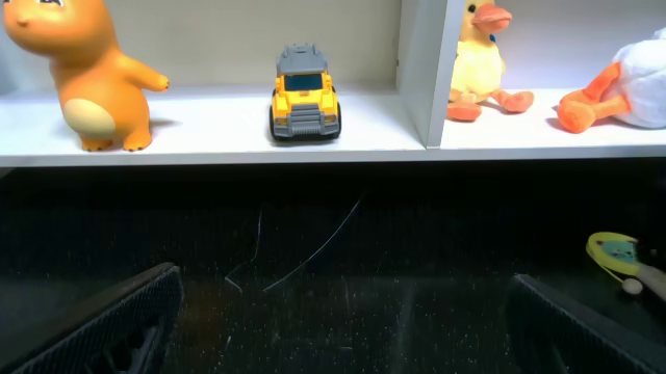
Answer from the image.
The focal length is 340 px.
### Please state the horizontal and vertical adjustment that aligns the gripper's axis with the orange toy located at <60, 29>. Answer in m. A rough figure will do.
To center the orange toy located at <60, 29> on the tool axis, the gripper moves 0.21 m left and 0.07 m up.

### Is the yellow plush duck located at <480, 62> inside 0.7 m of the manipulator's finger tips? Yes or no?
yes

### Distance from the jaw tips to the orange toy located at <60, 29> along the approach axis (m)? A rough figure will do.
The orange toy located at <60, 29> is 0.19 m ahead.

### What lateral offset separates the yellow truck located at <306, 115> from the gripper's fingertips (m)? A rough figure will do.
0.03 m left.

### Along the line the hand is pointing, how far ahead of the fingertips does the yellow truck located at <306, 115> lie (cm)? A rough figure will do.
Around 21 cm forward.

